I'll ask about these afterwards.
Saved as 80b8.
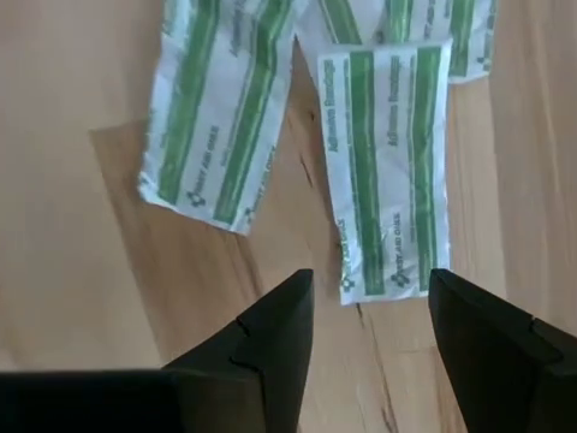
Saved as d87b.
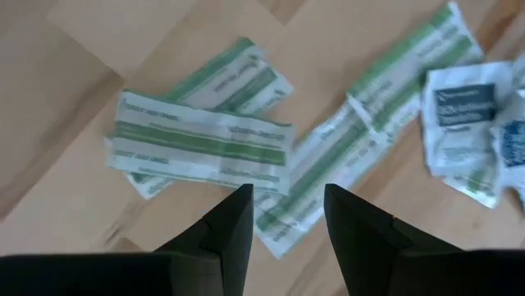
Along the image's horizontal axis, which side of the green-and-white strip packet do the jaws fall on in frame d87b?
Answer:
right
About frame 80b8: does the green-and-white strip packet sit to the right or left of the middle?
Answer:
right
